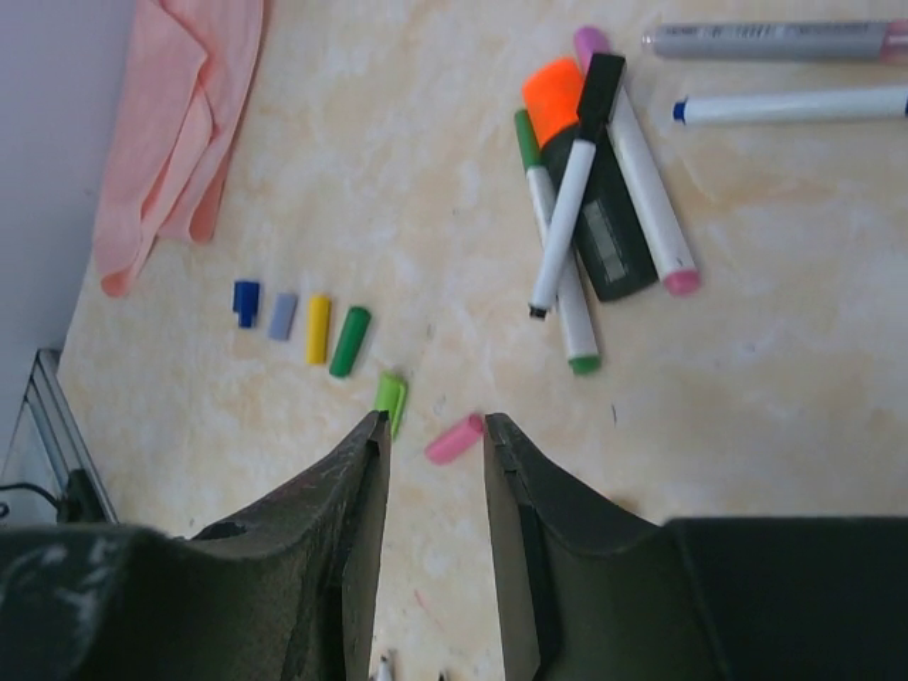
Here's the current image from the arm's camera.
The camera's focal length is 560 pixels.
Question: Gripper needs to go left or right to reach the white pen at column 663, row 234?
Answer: right

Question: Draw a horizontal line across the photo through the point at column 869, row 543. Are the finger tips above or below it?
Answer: above

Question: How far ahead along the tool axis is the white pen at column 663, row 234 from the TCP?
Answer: about 8.3 cm

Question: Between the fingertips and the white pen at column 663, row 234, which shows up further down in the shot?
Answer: the fingertips

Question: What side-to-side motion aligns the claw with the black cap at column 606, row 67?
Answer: right 6.2 cm

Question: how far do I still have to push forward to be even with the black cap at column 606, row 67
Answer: about 13.5 cm

